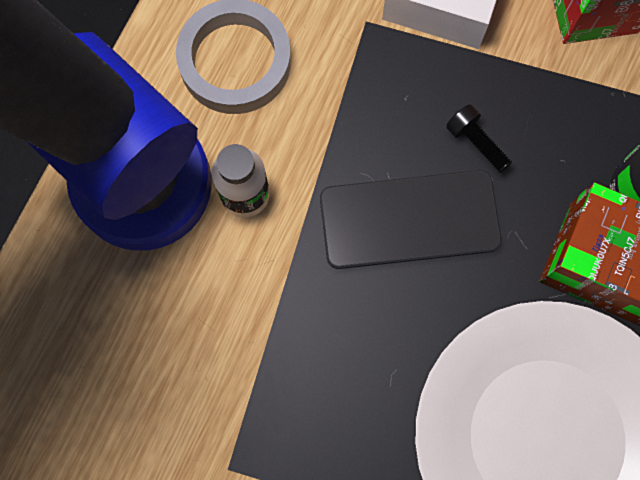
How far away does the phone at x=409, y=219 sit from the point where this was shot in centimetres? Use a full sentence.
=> The distance from the camera to the phone at x=409, y=219 is 78.1cm.
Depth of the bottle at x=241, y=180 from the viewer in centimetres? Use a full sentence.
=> The z-distance from the camera to the bottle at x=241, y=180 is 70.7cm.
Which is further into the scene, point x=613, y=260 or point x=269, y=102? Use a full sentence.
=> From the camera's viewpoint, the farther of point x=613, y=260 and point x=269, y=102 is point x=269, y=102.
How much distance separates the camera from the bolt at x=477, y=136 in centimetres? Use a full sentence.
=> The photo places the bolt at x=477, y=136 at a depth of 78.4cm.
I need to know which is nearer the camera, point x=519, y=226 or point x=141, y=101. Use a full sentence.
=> When point x=519, y=226 and point x=141, y=101 are compared by distance to the camera, the closer is point x=141, y=101.
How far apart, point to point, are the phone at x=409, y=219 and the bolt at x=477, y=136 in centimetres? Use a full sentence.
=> The vector from the phone at x=409, y=219 to the bolt at x=477, y=136 has a length of 9.6cm.
